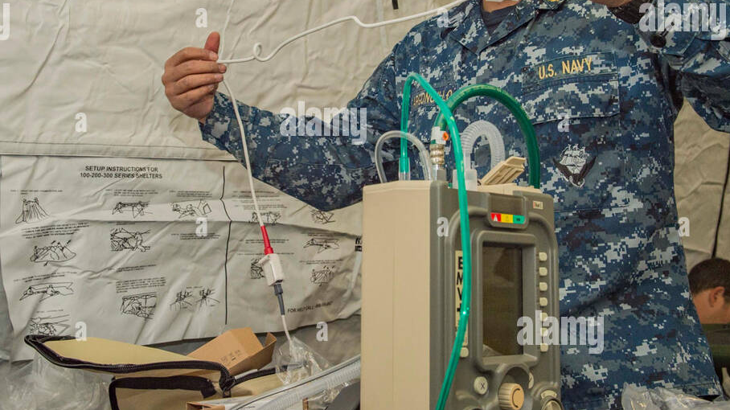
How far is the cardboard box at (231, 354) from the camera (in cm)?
134.8
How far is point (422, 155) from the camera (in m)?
0.768
